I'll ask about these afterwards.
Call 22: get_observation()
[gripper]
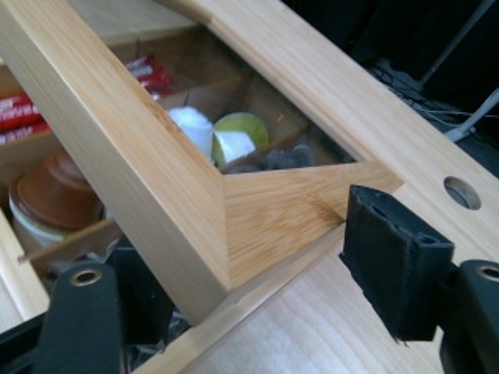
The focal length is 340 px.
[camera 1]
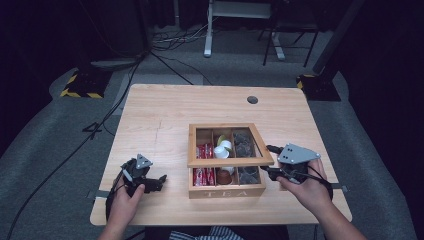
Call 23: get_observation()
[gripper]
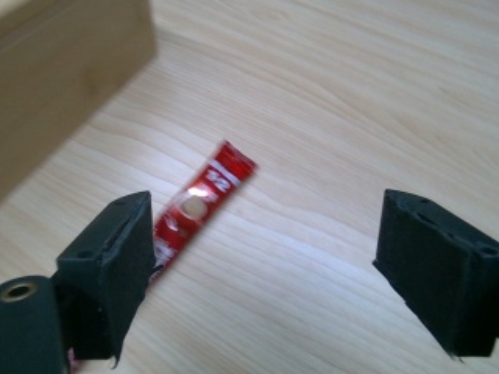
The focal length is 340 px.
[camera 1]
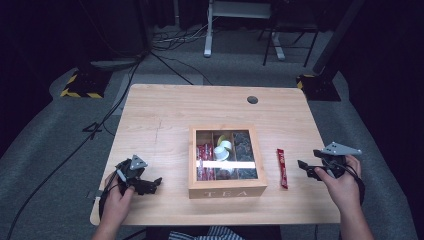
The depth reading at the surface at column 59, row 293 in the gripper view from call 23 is 2.5 inches.
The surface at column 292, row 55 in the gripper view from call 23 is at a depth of 11.3 inches.
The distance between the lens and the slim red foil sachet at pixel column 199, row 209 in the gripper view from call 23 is 7.4 inches.
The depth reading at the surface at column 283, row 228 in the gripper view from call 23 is 7.9 inches.
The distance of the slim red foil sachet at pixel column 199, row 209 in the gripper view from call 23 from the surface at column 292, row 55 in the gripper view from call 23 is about 6.7 inches.
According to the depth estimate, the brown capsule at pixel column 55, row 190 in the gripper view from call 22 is 6.9 inches from the camera.
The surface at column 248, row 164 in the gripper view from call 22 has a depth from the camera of 8.8 inches.
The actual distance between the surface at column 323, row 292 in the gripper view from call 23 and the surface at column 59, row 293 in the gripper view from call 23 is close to 5.7 inches.
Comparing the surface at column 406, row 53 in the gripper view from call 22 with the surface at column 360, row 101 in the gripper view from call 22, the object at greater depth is the surface at column 406, row 53 in the gripper view from call 22.
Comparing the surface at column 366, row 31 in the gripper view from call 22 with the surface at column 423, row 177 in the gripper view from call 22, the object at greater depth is the surface at column 366, row 31 in the gripper view from call 22.
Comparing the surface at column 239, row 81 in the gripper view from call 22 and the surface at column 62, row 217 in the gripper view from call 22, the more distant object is the surface at column 239, row 81 in the gripper view from call 22.
